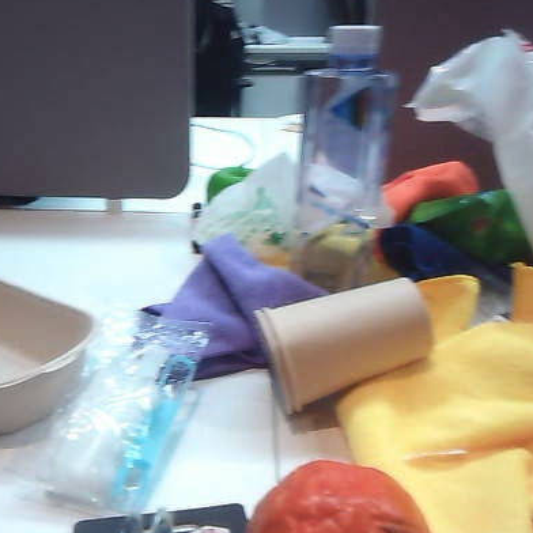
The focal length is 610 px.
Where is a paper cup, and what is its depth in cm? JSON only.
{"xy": [329, 343], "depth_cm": 37.1}
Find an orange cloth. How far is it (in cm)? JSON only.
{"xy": [445, 180], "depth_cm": 57.3}
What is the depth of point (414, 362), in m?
0.39
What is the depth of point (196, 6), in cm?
282.2
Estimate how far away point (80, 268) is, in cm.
63.0
